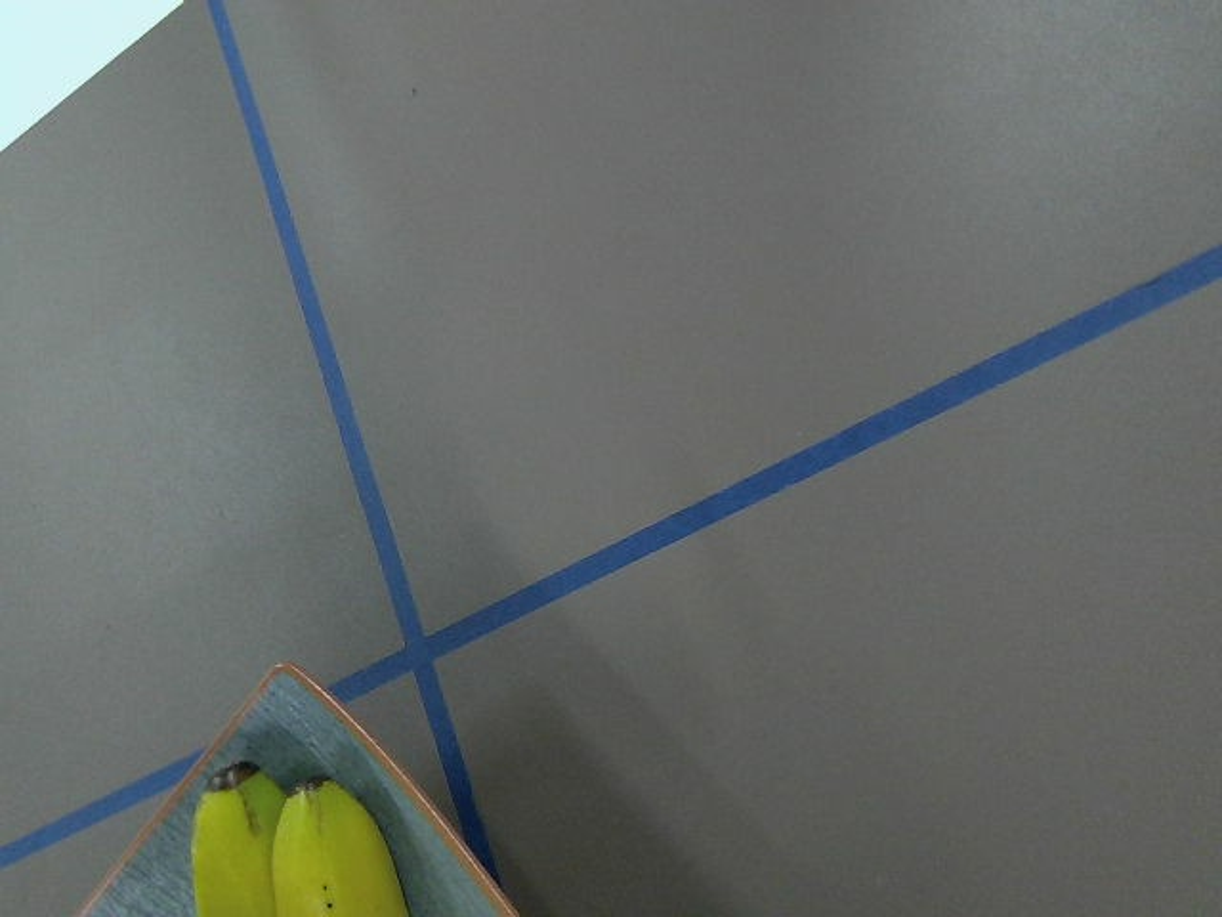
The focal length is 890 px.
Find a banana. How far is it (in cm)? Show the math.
Pixel: (333, 868)
Endpoints: (273, 847), (386, 847)
Size in the image = 386 - 273 = 113 px
Actual size: about 3.7 cm
Distance from the camera = focal length * actual size / size in the image = 890 * 3.7 / 113 = 29.1 cm
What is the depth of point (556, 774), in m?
0.34
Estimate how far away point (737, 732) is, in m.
0.32
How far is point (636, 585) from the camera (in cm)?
34.4
